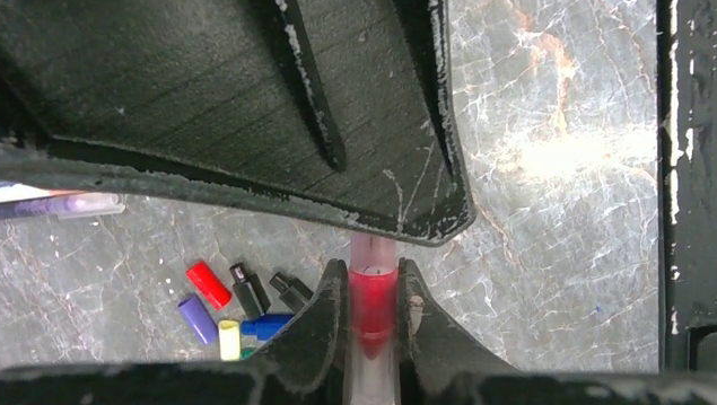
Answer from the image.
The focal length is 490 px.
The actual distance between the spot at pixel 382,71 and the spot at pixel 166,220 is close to 25.2 centimetres.
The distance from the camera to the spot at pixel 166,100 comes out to 6.4 centimetres.
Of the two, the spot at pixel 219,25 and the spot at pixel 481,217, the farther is the spot at pixel 481,217.
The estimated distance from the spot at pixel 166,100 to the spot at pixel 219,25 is 1.2 centimetres.
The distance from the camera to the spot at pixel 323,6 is 6.8 centimetres.
